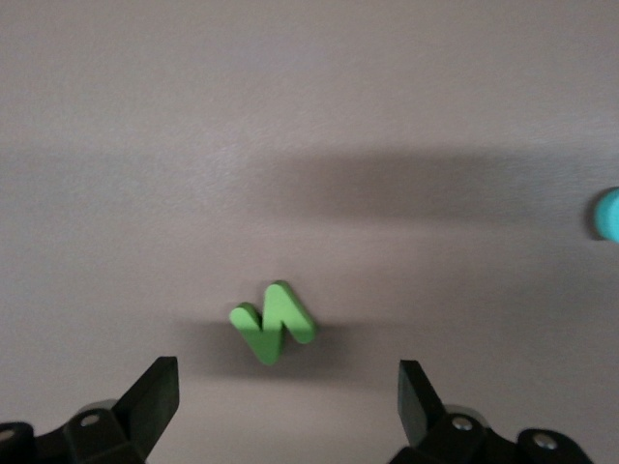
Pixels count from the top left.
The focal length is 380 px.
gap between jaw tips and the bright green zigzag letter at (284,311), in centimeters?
2.9 centimeters
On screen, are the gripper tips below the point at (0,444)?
no
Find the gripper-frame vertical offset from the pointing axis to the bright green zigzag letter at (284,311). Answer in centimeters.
up by 2.7 centimeters
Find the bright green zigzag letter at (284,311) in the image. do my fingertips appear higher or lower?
lower
